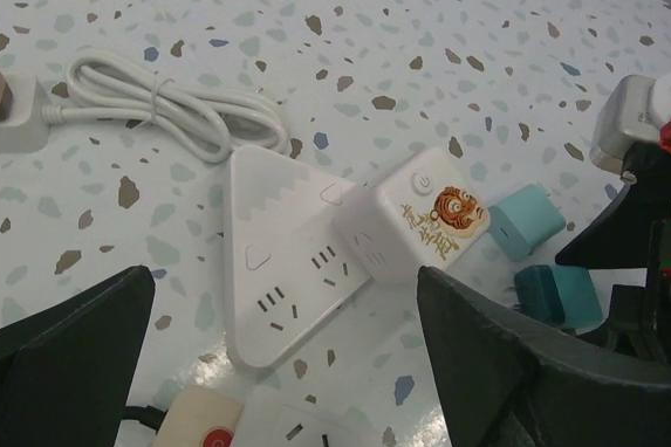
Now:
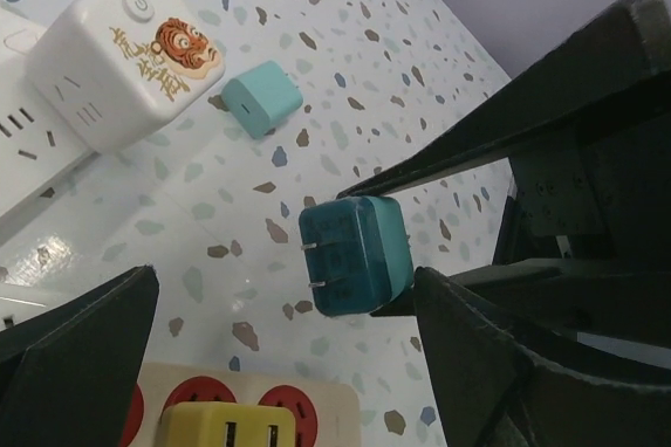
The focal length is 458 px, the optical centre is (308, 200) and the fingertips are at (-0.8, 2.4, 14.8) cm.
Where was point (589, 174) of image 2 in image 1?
out of view
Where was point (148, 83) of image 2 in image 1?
[426, 247]
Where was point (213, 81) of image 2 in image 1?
[479, 236]
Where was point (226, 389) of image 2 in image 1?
out of view
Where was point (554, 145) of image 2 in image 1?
out of view
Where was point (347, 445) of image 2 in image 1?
out of view
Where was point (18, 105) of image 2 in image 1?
[326, 244]
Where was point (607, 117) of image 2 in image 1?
out of view
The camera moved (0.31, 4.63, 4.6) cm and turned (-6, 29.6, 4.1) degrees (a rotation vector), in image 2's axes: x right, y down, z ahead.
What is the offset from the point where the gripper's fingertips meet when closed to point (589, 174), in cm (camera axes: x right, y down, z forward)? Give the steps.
Same point in image 1: out of view, so can't triangulate
Estimated depth ≈ 14.9 cm
Right of the camera ≈ 9.3 cm
Down from the camera ≈ -0.8 cm
Offset = (right, down, depth) - fingertips = (9.3, -0.8, 14.9) - (-0.8, 2.4, 14.8) = (10.1, -3.2, 0.1) cm
Between the fingers? no
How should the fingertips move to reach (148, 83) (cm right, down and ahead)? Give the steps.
Same point in image 1: (426, 247)
Lens distortion: small
With the camera's turn undone = (426, 247) rotated by (6, -29.6, -4.1) degrees = (185, 198)
Disparity in y = 198 - 83 = 115 px
Pixels from centre = 198 - 200 = -2 px
Depth = (focal length × move down - pixels from centre × move ahead) / disparity = (458 × 4.63 - (-2) × 4.6) / 115 = (2120.54 - (-9.2)) / 115 = 2129.74 / 115 = 18.5 cm
Right of the camera = (x - centre x) × depth / focal length = (148 - 308) × 18.5 / 458 = -6.5 cm
Down from the camera = (y - centre y) × depth / focal length = (83 - 200) × 18.5 / 458 = -4.7 cm
Offset = (right, down, depth) - fingertips = (-6.5, -4.7, 18.5) - (-0.8, 2.4, 14.8) = (-5.7, -7.1, 3.7) cm
Between the fingers? no
